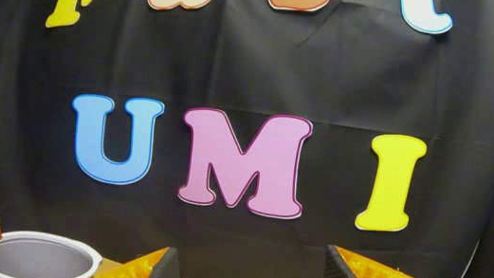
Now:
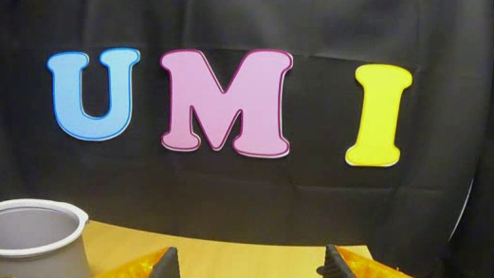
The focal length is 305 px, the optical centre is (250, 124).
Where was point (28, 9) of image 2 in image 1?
[59, 42]
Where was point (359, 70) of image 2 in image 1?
[376, 140]
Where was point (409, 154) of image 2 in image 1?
[417, 220]
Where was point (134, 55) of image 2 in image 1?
[158, 107]
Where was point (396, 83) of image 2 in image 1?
[411, 153]
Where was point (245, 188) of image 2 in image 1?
[255, 244]
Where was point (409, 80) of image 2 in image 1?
[423, 150]
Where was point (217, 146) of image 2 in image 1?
[232, 203]
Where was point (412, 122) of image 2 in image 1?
[423, 190]
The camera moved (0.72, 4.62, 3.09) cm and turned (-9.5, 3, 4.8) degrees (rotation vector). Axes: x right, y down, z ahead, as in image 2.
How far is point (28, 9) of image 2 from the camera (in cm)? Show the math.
Match in image 1: (59, 42)
Lens distortion: too large to triangulate
Depth by eye ≈ 76.8 cm
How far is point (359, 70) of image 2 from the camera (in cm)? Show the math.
Match in image 1: (376, 140)
Lens distortion: too large to triangulate
Depth by eye ≈ 74.9 cm
